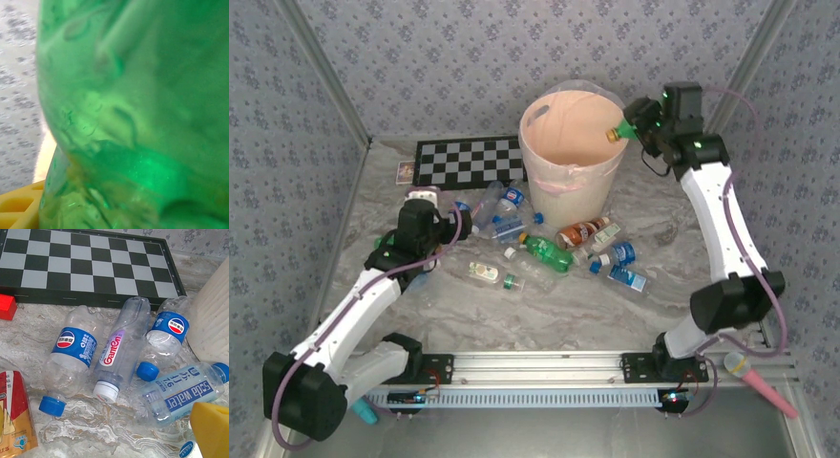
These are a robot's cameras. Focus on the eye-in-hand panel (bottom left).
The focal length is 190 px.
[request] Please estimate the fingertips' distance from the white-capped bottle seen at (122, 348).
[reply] 175 millimetres in a straight line.
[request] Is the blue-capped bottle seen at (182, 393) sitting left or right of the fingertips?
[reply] Right, that's it.
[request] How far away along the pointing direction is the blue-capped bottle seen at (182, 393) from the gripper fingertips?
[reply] Close to 120 millimetres.
